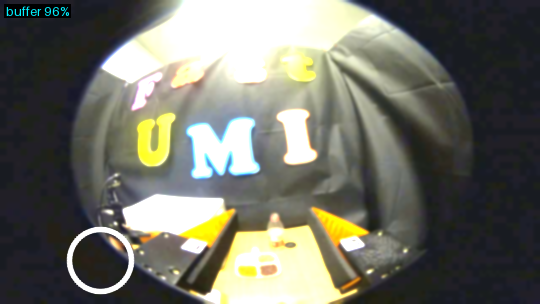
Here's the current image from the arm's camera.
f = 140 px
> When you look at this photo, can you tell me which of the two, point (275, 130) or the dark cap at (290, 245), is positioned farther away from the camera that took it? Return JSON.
{"answer": "point (275, 130)"}
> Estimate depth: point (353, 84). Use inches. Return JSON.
{"answer_in": 22.5}
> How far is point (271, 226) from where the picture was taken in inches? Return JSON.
{"answer_in": 16.9}
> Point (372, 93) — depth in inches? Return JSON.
{"answer_in": 18.8}
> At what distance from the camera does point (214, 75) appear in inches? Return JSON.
{"answer_in": 23.7}
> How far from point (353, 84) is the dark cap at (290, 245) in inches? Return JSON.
{"answer_in": 39.3}
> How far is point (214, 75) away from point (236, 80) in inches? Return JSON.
{"answer_in": 5.6}
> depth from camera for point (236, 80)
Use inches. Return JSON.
{"answer_in": 24.5}
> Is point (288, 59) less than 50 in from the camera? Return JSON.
{"answer": true}
